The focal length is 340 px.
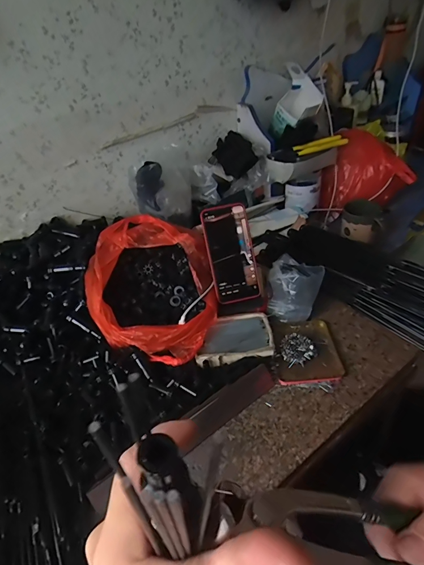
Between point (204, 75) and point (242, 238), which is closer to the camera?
point (242, 238)

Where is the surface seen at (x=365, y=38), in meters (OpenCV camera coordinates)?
(0.464, -0.735, 1.031)

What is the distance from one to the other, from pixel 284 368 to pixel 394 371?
16.4 centimetres

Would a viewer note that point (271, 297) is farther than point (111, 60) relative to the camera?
No

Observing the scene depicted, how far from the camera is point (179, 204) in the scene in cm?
77.2

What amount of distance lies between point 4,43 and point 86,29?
5.69 inches

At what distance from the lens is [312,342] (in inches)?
22.03

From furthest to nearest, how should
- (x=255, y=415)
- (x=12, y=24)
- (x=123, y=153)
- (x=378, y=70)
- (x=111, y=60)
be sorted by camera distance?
(x=378, y=70)
(x=123, y=153)
(x=111, y=60)
(x=12, y=24)
(x=255, y=415)

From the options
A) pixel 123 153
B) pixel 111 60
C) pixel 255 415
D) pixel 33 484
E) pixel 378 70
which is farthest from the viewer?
pixel 378 70

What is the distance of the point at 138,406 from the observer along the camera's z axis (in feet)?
1.639

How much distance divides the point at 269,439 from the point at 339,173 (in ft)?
2.418

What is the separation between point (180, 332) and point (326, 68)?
0.882m

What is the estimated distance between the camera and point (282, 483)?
1.376 ft

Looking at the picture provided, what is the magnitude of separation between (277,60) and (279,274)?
63.0cm

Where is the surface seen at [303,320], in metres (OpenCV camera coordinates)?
(0.162, 0.067, 0.607)

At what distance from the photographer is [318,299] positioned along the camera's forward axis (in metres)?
0.657

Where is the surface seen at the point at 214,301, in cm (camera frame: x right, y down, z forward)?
(0.4, 3.2, 58.1)

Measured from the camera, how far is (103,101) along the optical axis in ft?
2.336

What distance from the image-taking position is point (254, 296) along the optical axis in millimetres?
591

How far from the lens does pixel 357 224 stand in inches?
31.45

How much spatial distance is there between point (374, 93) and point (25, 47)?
1.020 meters

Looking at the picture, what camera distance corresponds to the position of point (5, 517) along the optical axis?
1.262 feet

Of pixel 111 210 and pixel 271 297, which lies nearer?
pixel 271 297
